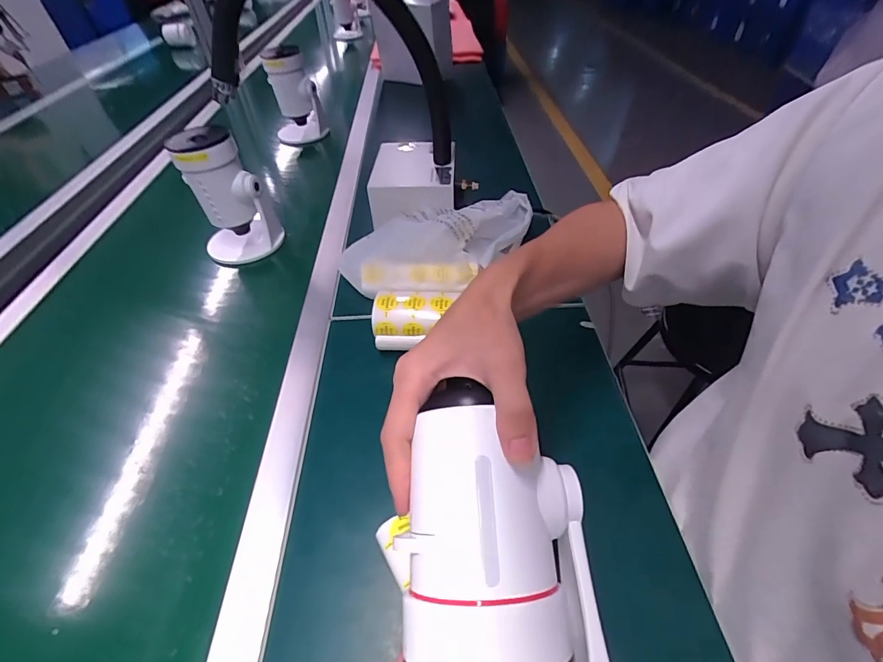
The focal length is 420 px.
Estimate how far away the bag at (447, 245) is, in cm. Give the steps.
Edges: (338, 266), (530, 223)
Actual size ≈ 28.1 cm
Apparent size = √((530 - 338)² + (266 - 223)²) = 197 px
Distance from the camera = focal length · actual size / apparent size = 420 · 28.1 / 197 = 59.9 cm
